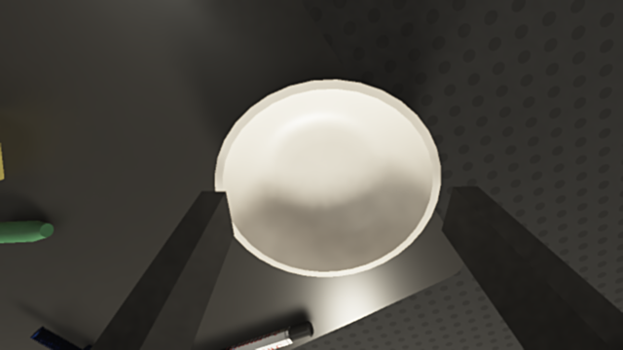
nearest pick (the bolt at (54, 340), the plug at (24, 230)):
the plug
the spot at pixel (617, 135) camera range:
11.7 centimeters
the bowl at (328, 178) rearward offset from the spot at pixel (232, 14):
2.6 centimeters
